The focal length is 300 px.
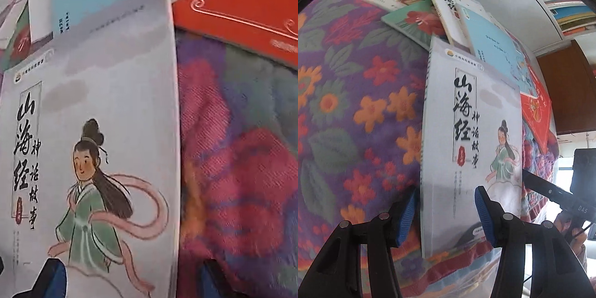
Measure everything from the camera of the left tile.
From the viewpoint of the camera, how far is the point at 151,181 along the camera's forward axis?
0.137 m

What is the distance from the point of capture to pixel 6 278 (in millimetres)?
193

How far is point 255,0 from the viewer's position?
0.127 metres

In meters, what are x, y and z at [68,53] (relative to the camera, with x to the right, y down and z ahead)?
(-0.054, -0.068, 0.196)

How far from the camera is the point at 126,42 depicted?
166mm

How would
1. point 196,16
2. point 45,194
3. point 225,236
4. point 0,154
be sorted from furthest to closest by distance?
point 0,154 > point 45,194 > point 196,16 > point 225,236

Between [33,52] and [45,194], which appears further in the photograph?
[33,52]

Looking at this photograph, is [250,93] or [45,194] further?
[45,194]

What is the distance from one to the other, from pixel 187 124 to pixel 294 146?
50mm

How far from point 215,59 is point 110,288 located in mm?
122

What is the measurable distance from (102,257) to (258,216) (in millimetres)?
80

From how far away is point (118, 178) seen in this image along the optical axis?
14.8cm

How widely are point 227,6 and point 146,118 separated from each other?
0.072m

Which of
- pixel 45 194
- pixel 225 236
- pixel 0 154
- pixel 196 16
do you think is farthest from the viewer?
pixel 0 154

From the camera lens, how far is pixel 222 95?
0.128 metres

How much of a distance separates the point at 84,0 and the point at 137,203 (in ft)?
0.510

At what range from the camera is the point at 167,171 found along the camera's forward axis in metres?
0.134

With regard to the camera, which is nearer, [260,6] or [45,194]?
[260,6]

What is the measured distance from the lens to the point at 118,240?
5.49 inches

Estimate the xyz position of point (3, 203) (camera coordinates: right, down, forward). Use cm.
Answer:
(-11.3, 4.0, 21.2)

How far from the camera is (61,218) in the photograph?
0.168 metres

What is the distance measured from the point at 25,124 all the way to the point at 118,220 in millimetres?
118

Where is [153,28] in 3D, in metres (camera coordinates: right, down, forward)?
(0.003, -0.067, 0.157)
